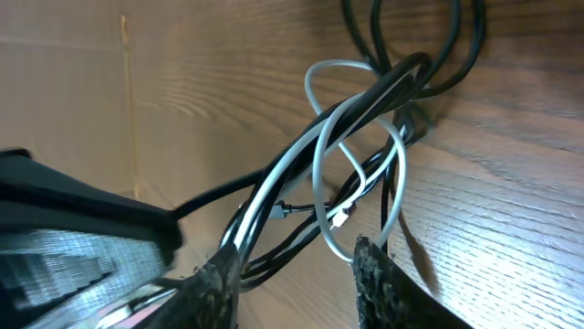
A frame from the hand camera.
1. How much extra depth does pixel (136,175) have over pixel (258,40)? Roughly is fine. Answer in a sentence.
From the viewpoint, pixel (136,175) is farther than pixel (258,40) by approximately 540 mm.
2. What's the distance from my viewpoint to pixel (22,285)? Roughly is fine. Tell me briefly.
Pixel (22,285) is at a depth of 91 mm.
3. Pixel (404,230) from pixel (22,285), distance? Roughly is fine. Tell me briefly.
Straight-line distance, pixel (404,230) to pixel (22,285): 189 mm.
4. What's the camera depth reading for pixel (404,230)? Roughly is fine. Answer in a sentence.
As far as I can tell, pixel (404,230) is 194 mm from the camera.
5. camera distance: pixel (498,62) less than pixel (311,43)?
yes
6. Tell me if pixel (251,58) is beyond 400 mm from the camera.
no
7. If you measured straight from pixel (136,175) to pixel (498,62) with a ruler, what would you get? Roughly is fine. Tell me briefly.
As the crow flies, pixel (136,175) to pixel (498,62) is 883 mm.
